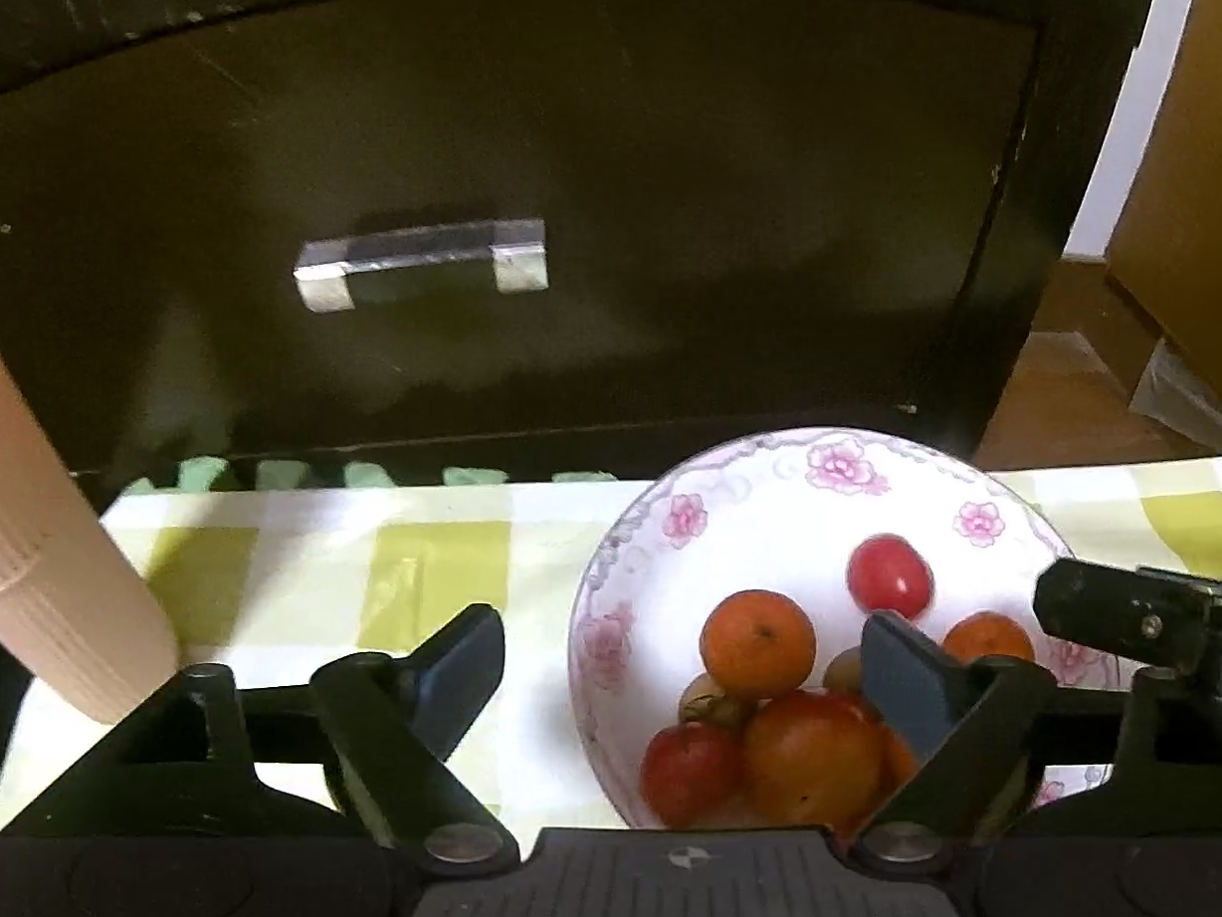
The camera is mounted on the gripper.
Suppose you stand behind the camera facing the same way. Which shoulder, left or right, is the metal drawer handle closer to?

left

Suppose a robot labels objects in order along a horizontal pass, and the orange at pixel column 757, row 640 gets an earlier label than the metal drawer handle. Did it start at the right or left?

right

